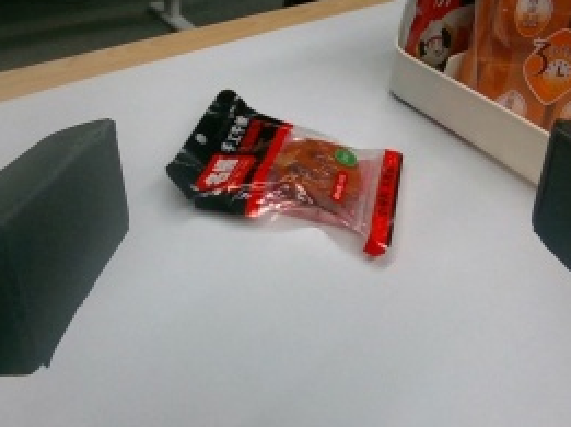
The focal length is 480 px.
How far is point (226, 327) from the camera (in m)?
0.25
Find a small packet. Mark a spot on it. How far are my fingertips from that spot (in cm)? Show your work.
Where the fingertips would meet: pixel (322, 144), depth ≈ 10.8 cm
Small packet: pixel (254, 167), depth ≈ 32.7 cm
Forward = object depth - fingertip depth = 32.7 - 10.8 = 21.9 cm
Right of the fingertips ≈ -3.7 cm
Down from the fingertips ≈ 0.7 cm
Distance = √(forward² + right² + down²) = √(21.9² + (-3.7)² + 0.7²) = 22.2 cm
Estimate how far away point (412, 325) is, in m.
0.27
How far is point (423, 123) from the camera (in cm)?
43.1
